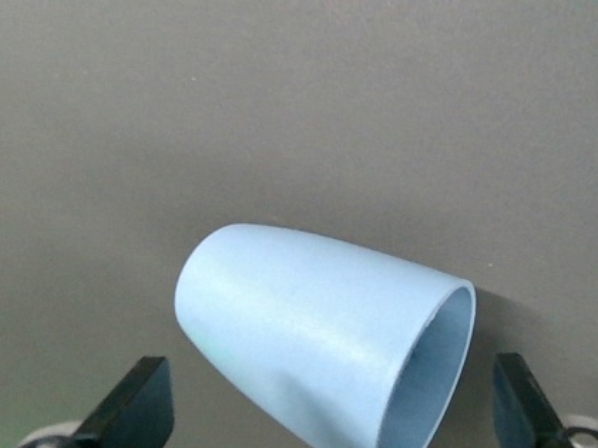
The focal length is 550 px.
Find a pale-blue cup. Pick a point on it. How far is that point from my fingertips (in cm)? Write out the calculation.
Where the fingertips would meet: pixel (334, 390), depth ≈ 16.4 cm
Pale-blue cup: pixel (341, 336), depth ≈ 16.5 cm
Forward = object depth − fingertip depth = 16.5 − 16.4 = 0.1 cm
Right of the fingertips ≈ 0.2 cm
Down from the fingertips ≈ -1.6 cm
Straight-line distance = √(forward² + right² + down²) = √(0.1² + 0.2² + (-1.6)²) = 1.6 cm
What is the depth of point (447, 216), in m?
0.231
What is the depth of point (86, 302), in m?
0.322
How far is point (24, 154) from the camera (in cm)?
34.2
